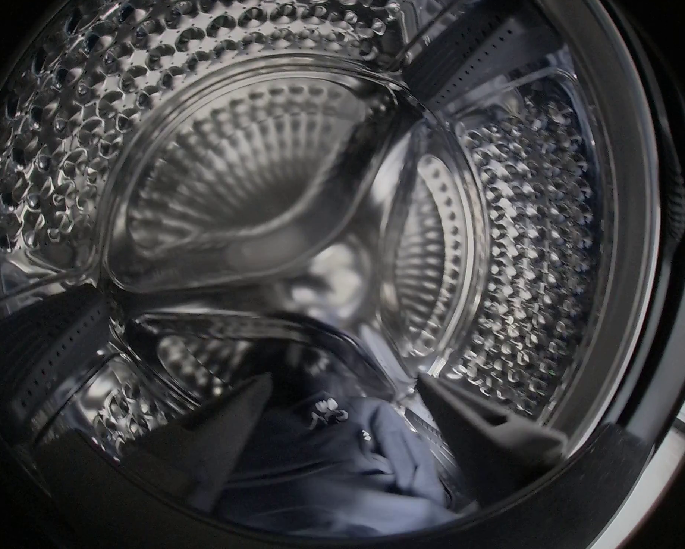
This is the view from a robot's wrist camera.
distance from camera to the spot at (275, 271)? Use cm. 17.1 cm from the camera.
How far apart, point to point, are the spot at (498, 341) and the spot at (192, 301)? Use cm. Just about 39.4 cm.
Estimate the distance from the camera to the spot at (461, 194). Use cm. The spot at (461, 194) sits about 26.2 cm away.
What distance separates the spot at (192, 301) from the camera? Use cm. That's 16.0 cm.
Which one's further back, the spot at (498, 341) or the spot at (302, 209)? the spot at (498, 341)
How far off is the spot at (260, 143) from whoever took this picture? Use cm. Estimated at 16.5 cm.
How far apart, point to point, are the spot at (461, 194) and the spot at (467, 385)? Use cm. Looks like 29.8 cm.
